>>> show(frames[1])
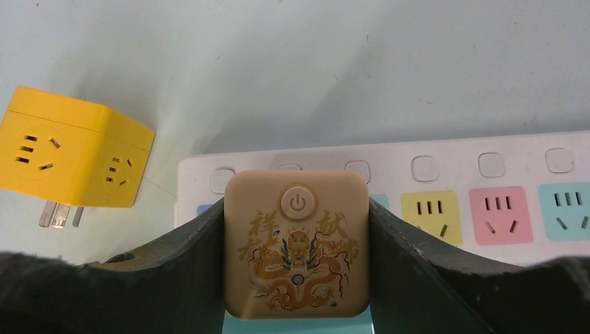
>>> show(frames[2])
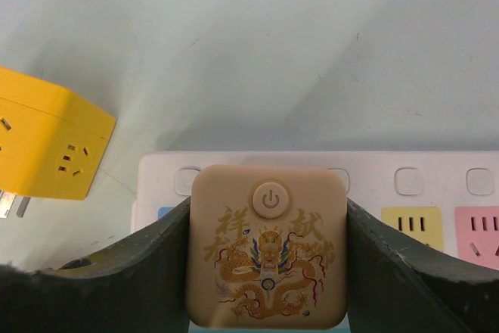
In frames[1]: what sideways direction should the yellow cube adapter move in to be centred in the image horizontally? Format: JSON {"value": "right"}
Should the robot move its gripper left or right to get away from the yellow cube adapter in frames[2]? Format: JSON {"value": "right"}
